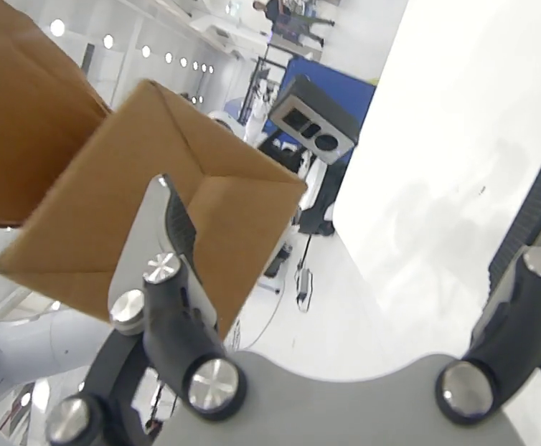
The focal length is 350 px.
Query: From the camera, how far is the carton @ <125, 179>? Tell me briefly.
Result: I'd estimate 148 millimetres.
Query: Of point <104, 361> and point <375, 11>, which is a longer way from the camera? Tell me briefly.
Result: Point <375, 11> is the more distant one.
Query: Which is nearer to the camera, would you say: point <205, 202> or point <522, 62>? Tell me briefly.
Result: Closer: point <205, 202>
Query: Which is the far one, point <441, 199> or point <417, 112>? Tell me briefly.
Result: It's point <417, 112>.
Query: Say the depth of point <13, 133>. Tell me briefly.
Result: Estimated at 145 millimetres.
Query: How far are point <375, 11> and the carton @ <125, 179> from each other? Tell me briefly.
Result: Roughly 3935 millimetres.
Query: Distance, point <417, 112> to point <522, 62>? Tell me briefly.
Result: roughly 207 millimetres
